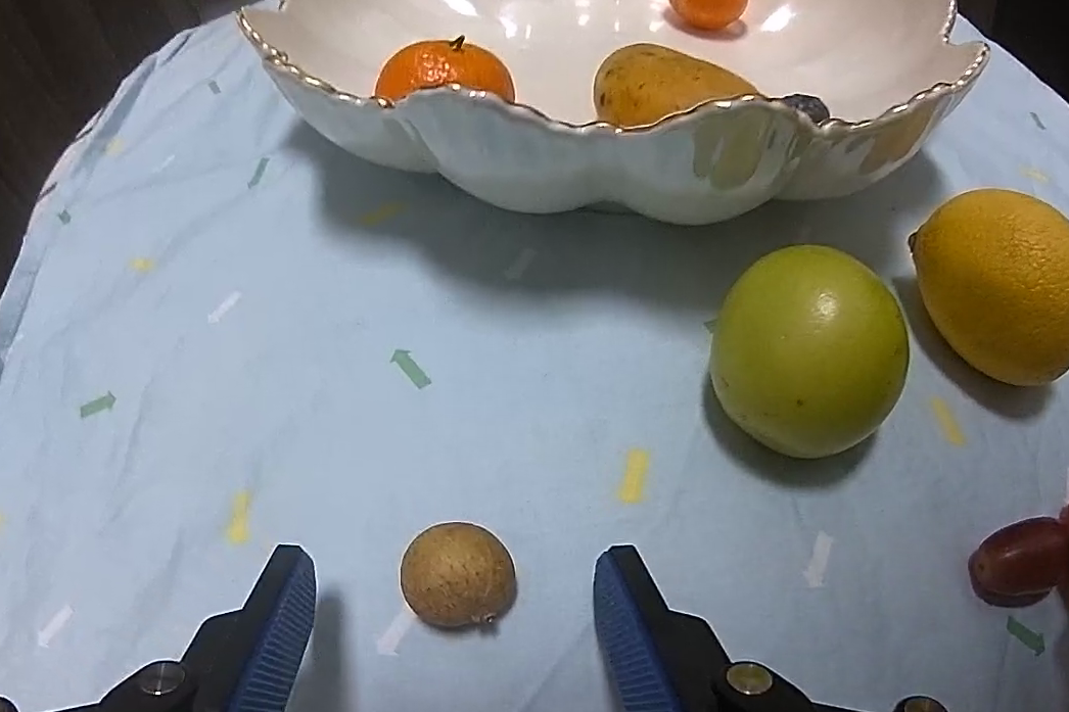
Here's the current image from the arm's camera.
Input: Please say whether the small brown longan is narrow enough for gripper fingers that open to 50 mm.
Output: Yes.
Input: To move the green apple seen at <809, 348> onto the spot where the small brown longan seen at <459, 575> is, which way and how far in camera left/right, up/down and forward/back?
Output: Left 71 mm, down 45 mm and forward 7 mm.
Input: In the wrist camera image, does the white scalloped bowl seen at <564, 164> need to be moved right or left to be at the green apple?
Output: Right.
Input: In the image, is the small brown longan up or down from the white scalloped bowl seen at <564, 164>?
Output: Down.
